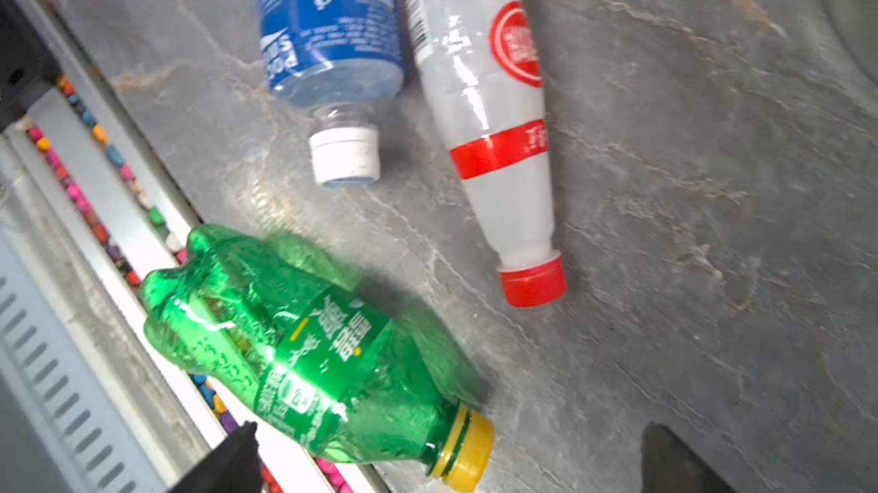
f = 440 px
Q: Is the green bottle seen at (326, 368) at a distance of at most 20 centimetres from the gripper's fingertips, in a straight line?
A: Yes
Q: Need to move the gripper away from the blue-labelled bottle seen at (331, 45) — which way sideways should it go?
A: Right
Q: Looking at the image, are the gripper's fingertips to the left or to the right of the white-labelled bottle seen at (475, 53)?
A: Left
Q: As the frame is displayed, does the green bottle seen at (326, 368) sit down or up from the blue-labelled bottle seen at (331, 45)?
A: Down
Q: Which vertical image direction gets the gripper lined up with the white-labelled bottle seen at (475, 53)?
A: Up
